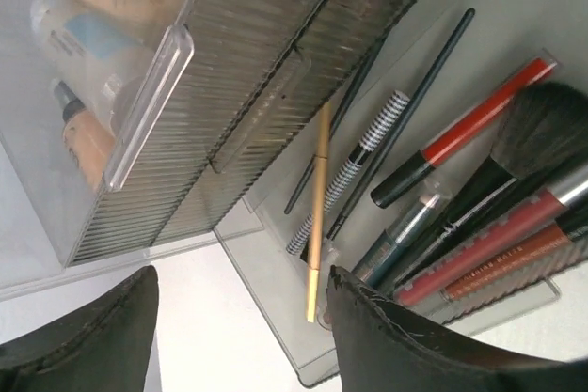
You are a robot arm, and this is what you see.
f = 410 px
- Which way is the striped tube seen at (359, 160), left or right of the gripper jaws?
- Right.
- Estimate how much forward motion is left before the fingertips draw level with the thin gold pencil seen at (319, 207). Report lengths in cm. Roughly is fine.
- 10 cm.
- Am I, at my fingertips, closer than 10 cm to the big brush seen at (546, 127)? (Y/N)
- N.
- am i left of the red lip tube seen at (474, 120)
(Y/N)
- Y.
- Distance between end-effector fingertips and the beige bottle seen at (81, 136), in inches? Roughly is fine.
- 5 in.
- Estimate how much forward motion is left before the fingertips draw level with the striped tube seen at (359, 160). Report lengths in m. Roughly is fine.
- 0.10 m.
